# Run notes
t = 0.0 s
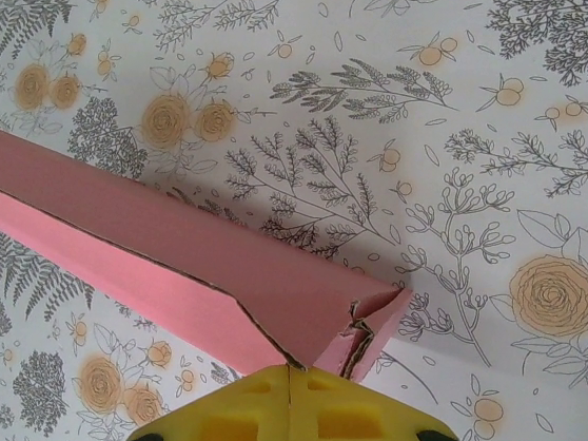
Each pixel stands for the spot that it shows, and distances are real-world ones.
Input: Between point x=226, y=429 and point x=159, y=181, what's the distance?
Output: 24.0 cm.
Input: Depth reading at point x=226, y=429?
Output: 7.2 cm.
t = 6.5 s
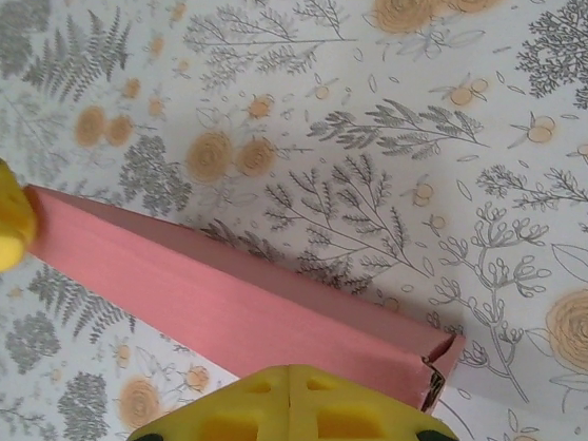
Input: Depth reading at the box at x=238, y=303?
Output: 13.1 cm.
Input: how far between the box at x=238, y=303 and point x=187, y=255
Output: 2.9 cm.
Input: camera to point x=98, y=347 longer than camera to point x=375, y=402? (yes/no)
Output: Yes.
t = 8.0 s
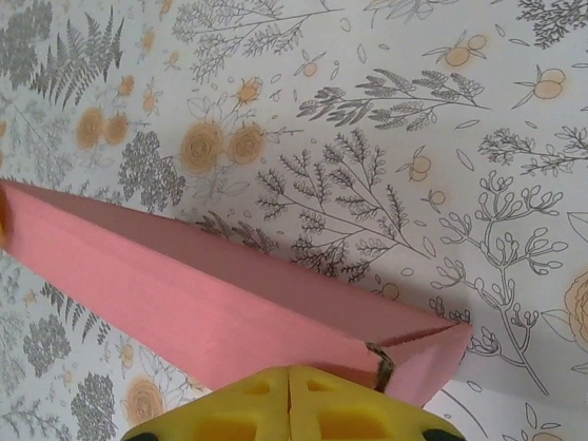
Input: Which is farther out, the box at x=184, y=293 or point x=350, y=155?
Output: Point x=350, y=155.
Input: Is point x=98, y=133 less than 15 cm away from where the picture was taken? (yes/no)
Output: No.
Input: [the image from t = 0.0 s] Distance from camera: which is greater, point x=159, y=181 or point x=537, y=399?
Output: Point x=159, y=181.
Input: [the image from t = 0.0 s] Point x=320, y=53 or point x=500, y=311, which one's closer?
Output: Point x=500, y=311.
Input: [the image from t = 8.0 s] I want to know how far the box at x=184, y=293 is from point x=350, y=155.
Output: 15.4 cm.
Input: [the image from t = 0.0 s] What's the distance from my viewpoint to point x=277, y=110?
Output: 26.3 cm.
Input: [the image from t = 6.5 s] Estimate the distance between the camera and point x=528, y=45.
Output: 23.5 cm.
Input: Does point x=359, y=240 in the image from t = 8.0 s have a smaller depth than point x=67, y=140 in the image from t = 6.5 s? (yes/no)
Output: Yes.
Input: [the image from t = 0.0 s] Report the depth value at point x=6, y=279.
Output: 33.1 cm.
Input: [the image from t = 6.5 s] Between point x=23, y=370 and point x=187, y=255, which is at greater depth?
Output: Point x=23, y=370.
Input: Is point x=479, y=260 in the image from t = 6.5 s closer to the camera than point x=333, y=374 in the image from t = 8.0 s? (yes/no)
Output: No.
